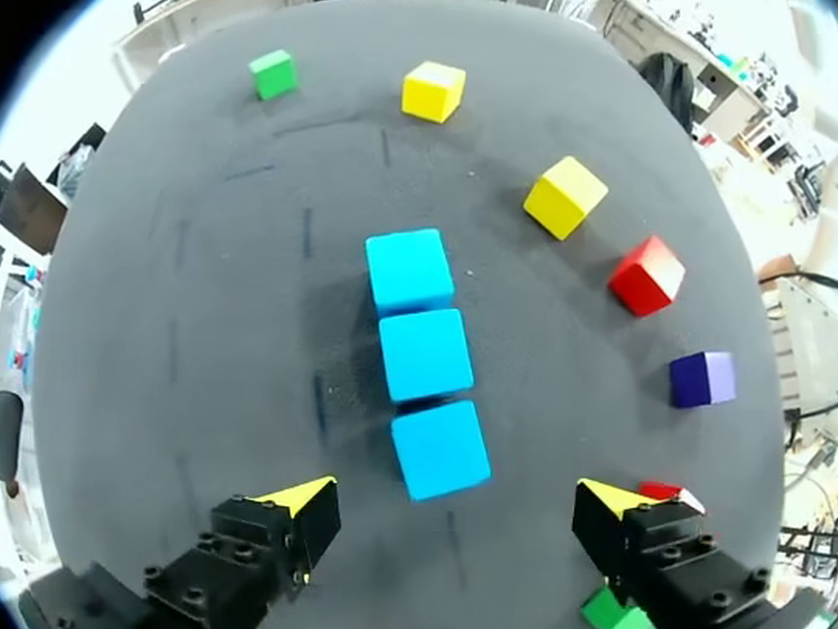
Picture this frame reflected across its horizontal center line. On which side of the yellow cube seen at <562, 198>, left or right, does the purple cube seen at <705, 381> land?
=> Right.
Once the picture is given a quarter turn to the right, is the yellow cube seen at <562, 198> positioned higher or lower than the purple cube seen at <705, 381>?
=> Higher.
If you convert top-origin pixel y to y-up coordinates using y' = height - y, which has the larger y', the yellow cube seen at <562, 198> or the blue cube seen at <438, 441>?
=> The yellow cube.
